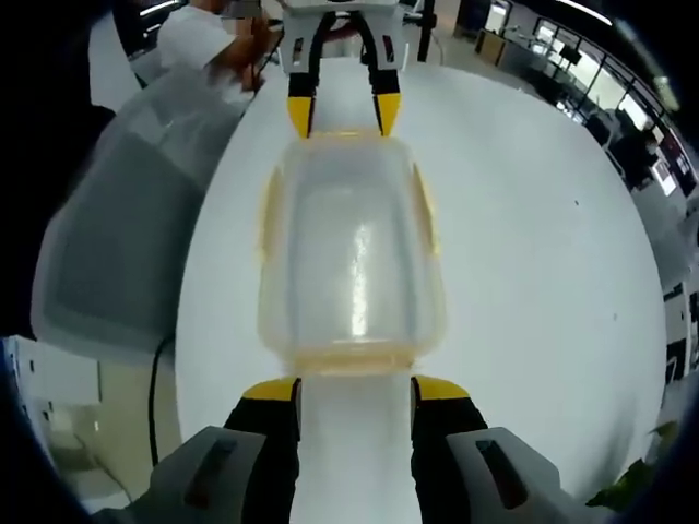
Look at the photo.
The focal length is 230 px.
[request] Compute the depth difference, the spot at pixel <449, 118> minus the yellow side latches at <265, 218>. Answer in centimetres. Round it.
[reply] ~7 cm
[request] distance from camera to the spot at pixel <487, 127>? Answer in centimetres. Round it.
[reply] ~31 cm
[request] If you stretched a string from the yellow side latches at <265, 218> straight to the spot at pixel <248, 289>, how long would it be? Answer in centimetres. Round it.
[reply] ~8 cm
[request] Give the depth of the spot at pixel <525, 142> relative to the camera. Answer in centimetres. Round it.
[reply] ~31 cm
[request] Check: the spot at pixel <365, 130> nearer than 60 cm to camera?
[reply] yes
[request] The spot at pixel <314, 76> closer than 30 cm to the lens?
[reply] yes
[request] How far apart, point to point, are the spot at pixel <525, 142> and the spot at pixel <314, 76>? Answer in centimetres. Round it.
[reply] ~41 cm
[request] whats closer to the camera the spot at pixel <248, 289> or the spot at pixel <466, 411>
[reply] the spot at pixel <466, 411>
